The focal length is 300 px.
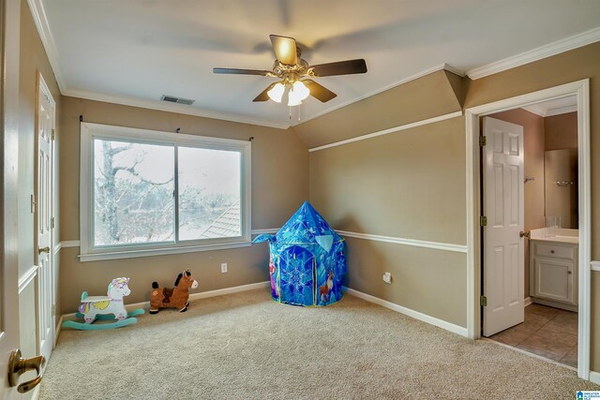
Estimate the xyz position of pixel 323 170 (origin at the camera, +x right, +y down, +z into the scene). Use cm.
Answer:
(37, -46, 467)

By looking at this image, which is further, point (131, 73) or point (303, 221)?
point (303, 221)

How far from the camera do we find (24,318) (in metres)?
1.72

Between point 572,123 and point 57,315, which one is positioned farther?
point 572,123

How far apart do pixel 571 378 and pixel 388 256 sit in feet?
5.97

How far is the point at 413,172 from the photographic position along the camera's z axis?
11.0 feet

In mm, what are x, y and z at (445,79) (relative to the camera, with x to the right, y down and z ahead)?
(1290, -1070, 2689)

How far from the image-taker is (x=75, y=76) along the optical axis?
2850mm

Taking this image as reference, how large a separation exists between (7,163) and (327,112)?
11.8 feet

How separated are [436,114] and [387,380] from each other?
246cm

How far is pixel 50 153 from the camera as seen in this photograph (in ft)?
8.45

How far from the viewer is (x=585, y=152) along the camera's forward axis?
2.19m

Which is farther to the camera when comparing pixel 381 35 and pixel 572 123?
pixel 572 123

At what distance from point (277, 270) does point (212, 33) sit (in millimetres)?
2666

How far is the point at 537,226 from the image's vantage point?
3.91 meters

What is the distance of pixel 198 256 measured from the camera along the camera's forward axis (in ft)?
13.1

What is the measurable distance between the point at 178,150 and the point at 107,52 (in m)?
1.57

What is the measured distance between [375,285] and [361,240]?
23.4 inches

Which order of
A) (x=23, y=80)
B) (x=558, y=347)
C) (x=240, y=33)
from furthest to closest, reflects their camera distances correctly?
1. (x=558, y=347)
2. (x=240, y=33)
3. (x=23, y=80)

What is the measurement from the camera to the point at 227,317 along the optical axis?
3.35 meters

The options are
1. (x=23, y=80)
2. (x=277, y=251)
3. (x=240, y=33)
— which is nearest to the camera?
(x=23, y=80)

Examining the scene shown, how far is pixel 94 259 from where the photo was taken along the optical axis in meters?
3.34

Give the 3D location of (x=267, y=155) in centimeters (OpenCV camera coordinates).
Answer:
(-48, -67, 455)
